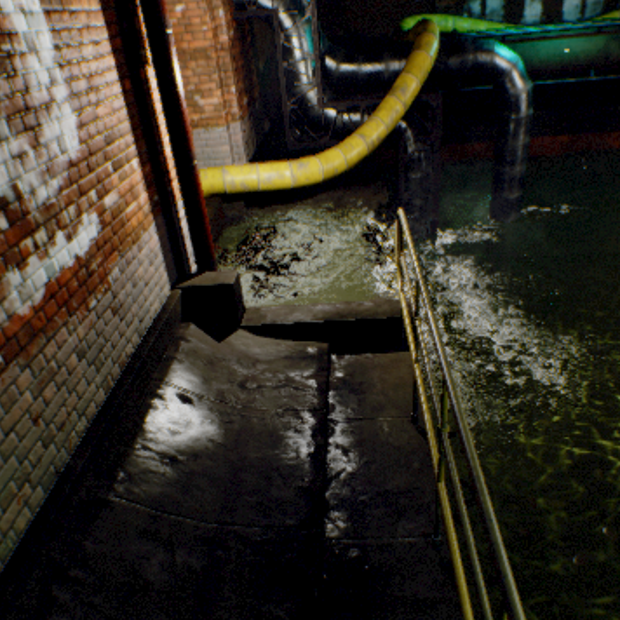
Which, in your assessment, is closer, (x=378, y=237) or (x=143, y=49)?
(x=143, y=49)

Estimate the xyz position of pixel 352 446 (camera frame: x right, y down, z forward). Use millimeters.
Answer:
(335, 1073, 4187)

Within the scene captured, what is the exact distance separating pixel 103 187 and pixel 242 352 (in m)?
1.84

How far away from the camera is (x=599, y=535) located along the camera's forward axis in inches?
350

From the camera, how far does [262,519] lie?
3.42m

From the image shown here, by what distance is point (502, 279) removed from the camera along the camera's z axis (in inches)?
495

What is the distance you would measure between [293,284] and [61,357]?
451 cm

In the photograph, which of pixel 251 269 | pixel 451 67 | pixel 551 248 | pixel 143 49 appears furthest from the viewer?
pixel 551 248

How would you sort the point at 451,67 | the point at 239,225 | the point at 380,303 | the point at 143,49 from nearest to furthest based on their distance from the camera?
the point at 143,49 < the point at 380,303 < the point at 239,225 < the point at 451,67

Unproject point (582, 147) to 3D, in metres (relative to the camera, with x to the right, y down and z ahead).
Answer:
(7.79, -4.49, 16.61)

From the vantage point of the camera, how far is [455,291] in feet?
57.7

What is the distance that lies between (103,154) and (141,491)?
7.94ft

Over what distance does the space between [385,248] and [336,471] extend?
17.2 feet

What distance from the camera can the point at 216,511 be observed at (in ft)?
11.4

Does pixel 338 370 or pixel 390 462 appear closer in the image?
pixel 390 462

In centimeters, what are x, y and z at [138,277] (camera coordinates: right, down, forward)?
(-139, -23, 465)

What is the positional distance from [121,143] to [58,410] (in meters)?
2.29

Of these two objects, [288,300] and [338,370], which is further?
[288,300]

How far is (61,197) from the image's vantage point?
11.7 feet

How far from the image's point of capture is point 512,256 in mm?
12599

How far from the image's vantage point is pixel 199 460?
383 centimetres

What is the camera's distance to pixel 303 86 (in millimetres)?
10201

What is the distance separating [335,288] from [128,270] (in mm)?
3123
